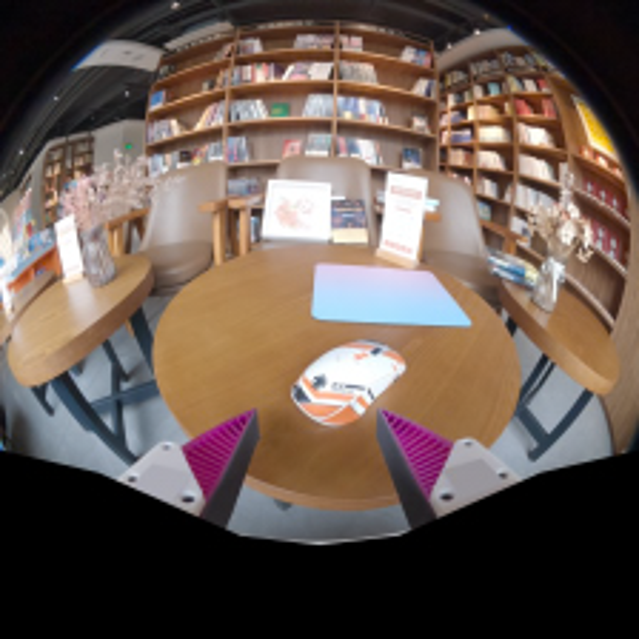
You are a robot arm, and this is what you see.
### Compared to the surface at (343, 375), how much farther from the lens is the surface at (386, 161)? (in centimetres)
160.0 centimetres

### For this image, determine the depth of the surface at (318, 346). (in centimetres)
30.1 centimetres

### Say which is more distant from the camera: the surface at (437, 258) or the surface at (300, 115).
The surface at (300, 115)

